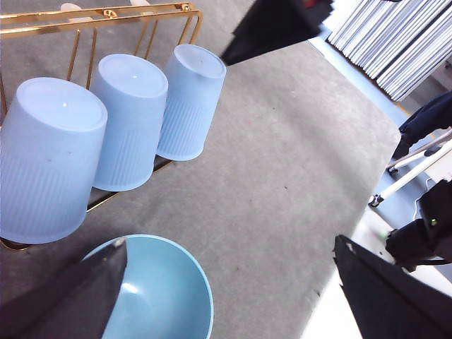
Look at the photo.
(1) Checking alignment with the cup at [131, 85]: does the arm go left or right?
Solution: left
(2) Quick one: depth of the cup at [131, 85]?
Solution: Roughly 25.7 centimetres from the viewpoint.
